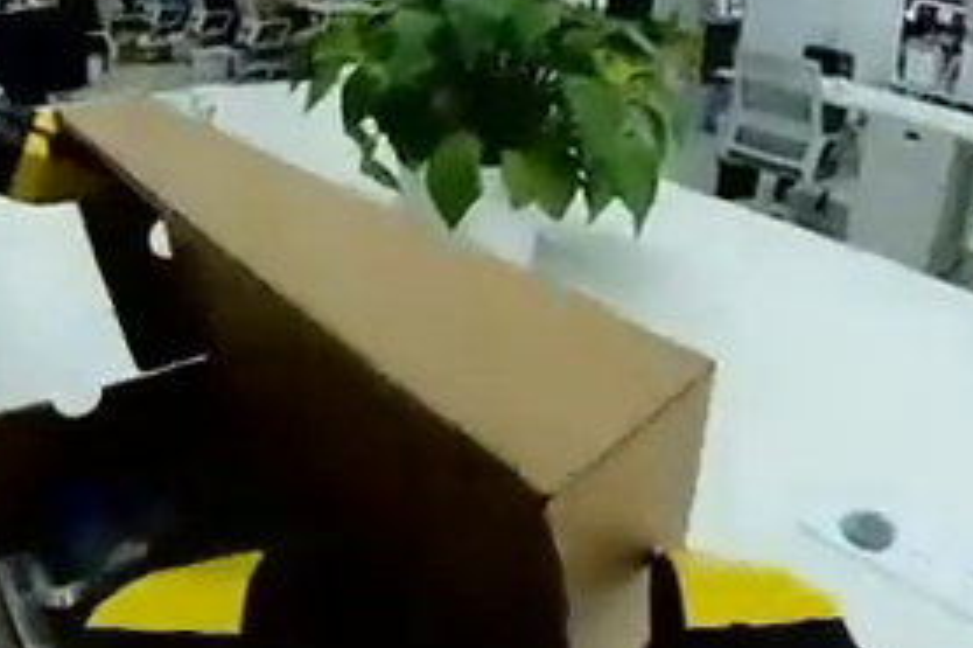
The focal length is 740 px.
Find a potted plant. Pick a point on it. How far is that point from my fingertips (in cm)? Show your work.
Where the fingertips would meet: at (518, 540), depth ≈ 12.8 cm
Potted plant: at (491, 103), depth ≈ 62.4 cm
Forward = object depth − fingertip depth = 62.4 − 12.8 = 49.6 cm
Right of the fingertips ≈ 1.8 cm
Down from the fingertips ≈ -17.2 cm
Total distance = √(forward² + right² + down²) = √(49.6² + 1.8² + (-17.2)²) = 52.5 cm
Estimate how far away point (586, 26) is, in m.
0.638
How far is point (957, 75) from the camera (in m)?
4.320
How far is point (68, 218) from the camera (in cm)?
82.4
